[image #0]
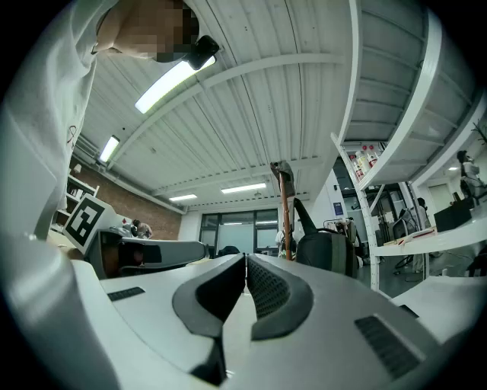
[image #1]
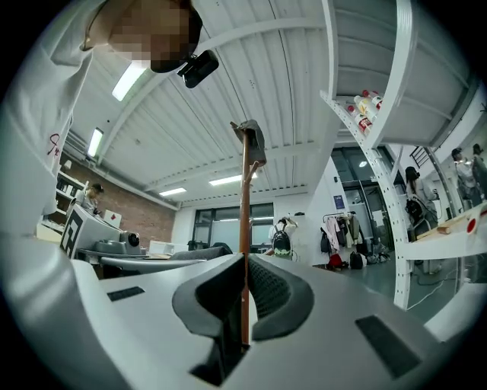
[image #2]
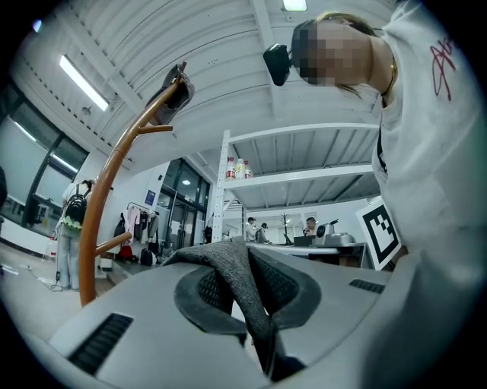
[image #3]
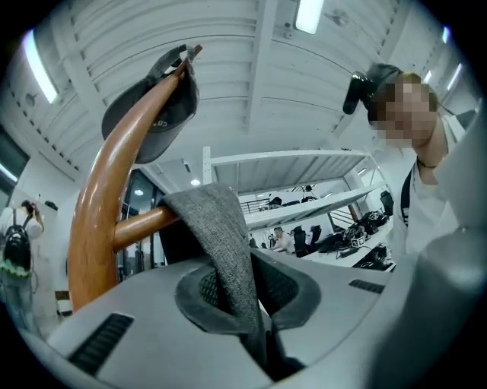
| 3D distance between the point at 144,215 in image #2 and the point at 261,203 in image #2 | 339 cm. |
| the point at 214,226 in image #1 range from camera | 450 cm. |
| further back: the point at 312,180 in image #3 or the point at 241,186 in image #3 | The point at 312,180 in image #3. |
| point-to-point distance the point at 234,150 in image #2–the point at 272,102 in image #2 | 101 cm. |
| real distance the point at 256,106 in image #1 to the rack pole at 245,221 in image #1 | 180 cm. |
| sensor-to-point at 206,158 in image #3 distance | 74 cm. |
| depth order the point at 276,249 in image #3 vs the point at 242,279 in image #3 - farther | The point at 276,249 in image #3. |
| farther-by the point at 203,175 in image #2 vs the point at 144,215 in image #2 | 337 cm. |
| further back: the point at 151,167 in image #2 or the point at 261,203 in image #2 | The point at 151,167 in image #2. |
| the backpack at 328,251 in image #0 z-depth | 43 cm. |
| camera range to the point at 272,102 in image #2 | 127 cm. |
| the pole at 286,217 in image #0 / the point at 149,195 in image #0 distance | 502 cm. |
